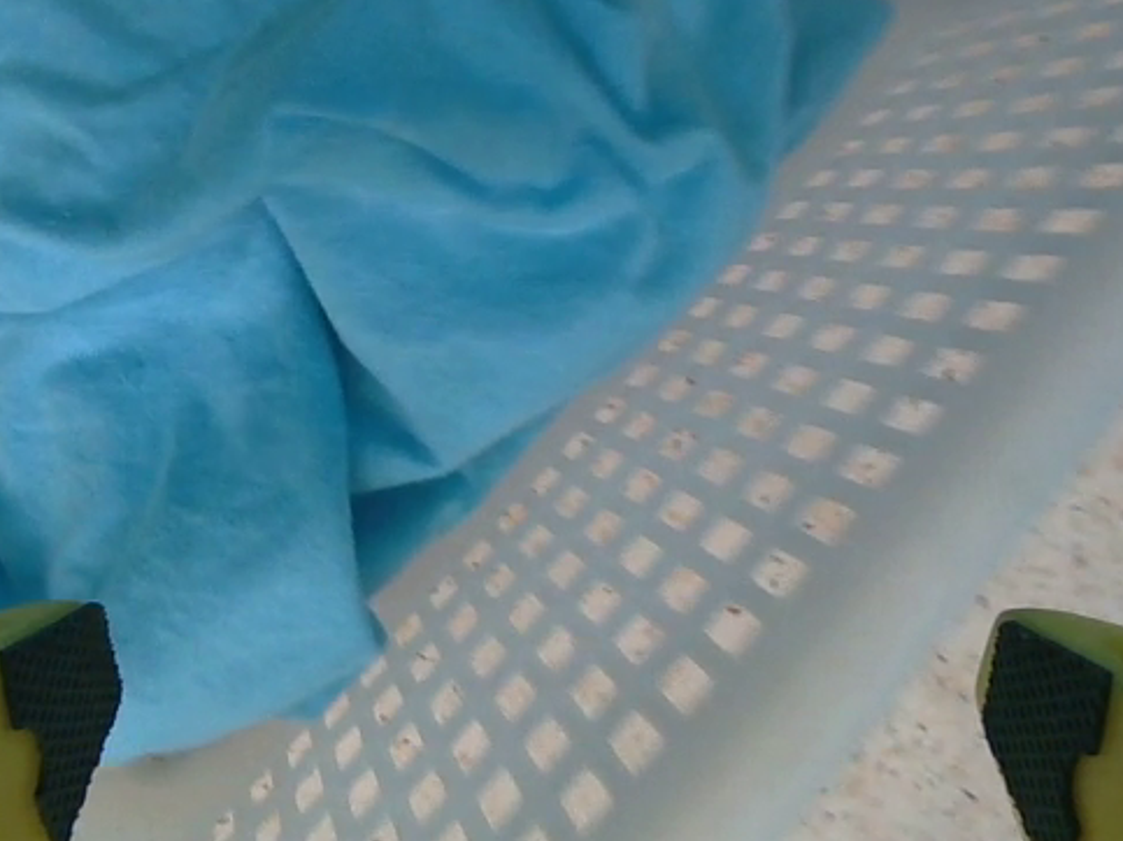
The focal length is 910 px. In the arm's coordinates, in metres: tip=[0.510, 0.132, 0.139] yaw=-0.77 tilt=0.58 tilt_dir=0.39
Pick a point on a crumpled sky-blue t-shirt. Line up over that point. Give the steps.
Crumpled sky-blue t-shirt: at (201, 159)
Spot straight below the gripper: (433, 523)
Gap right in the image ≈ -0.039 m
Gap up in the image ≈ 0.061 m
Image right, in the arm's axes = (cos(yaw), sin(yaw)) = (cos(-0.77), sin(-0.77)) = (0.718, -0.696)
Image up, in the arm's axes = (-sin(yaw), cos(yaw)) = (0.696, 0.718)
Move = gap right * image right + gap up * image up = -0.039 * (0.718, -0.696) + 0.061 * (0.696, 0.718) = (0.014, 0.071) m
New position = tip + move = (0.510, 0.132) + (0.014, 0.071) = (0.524, 0.203) m
Length of the move = sqrt(0.014^2 + 0.071^2) = 0.072 m
Lined up to begin with (within 0.02 m)? 0.072 >= 0.02, so no
